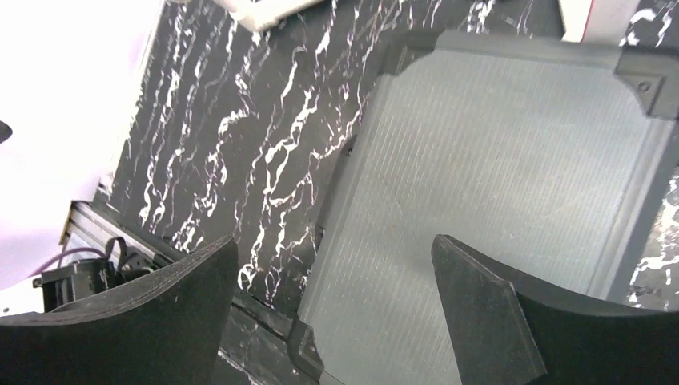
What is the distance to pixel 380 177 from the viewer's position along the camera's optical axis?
0.28 meters

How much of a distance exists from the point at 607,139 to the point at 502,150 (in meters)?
0.06

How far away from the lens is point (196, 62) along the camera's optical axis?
0.57 meters

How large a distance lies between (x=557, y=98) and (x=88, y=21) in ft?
2.49

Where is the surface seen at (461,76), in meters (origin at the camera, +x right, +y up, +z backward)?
(0.092, 0.090, -0.260)

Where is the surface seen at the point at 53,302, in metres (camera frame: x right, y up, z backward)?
(-0.353, -0.131, -0.422)

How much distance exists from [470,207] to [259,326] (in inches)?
13.07

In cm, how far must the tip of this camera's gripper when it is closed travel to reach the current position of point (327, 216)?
27.0

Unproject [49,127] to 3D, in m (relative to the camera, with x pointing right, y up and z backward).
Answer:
(-0.528, 0.123, -0.623)

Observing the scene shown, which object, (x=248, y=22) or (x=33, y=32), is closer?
(x=248, y=22)

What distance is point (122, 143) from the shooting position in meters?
0.65

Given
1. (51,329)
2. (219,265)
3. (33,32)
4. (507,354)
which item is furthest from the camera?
(33,32)

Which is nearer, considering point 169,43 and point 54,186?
point 169,43

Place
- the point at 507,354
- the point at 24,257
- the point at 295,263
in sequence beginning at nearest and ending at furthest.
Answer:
the point at 507,354 < the point at 295,263 < the point at 24,257

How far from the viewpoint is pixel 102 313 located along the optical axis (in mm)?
68

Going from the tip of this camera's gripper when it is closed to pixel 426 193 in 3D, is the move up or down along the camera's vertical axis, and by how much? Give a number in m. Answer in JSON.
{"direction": "up", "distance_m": 0.021}

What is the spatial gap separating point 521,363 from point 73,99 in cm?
80.7

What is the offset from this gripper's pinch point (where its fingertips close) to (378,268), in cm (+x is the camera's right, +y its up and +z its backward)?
(3.2, -3.8, -12.7)

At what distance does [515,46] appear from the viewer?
0.805ft

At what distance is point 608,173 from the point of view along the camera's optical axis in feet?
0.69

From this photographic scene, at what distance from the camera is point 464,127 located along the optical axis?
0.839 feet

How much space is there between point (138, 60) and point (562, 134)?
2.354 feet

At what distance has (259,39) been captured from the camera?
505 millimetres

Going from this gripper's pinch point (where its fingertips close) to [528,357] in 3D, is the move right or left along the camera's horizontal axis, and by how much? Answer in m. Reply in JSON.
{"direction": "right", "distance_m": 0.043}

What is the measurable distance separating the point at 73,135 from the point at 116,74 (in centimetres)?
14.4

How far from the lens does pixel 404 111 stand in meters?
0.28
